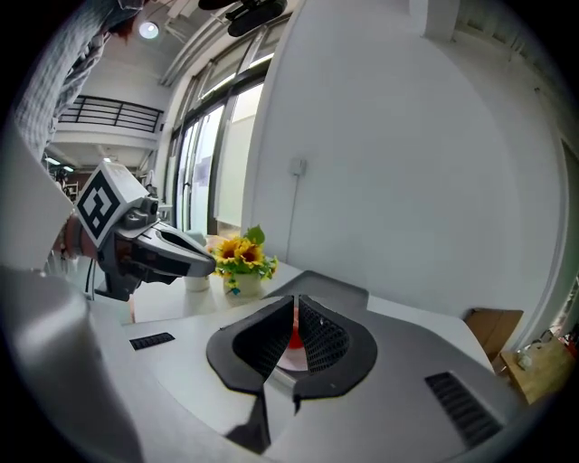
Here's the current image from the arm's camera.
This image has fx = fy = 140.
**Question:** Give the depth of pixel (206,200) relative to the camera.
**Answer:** Pixel (206,200) sits about 1.665 metres away.

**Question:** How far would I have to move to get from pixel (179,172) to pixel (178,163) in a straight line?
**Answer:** Around 0.220 metres.

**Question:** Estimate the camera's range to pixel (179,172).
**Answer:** Around 2.188 metres.

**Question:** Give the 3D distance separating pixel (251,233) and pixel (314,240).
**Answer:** Around 0.353 metres.

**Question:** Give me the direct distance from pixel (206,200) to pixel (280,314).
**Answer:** Somewhere around 2.022 metres.

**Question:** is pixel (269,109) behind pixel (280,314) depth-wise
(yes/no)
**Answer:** Yes.

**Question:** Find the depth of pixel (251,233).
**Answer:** Approximately 0.428 metres.

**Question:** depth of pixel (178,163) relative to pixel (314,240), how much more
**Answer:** 1.495 metres.

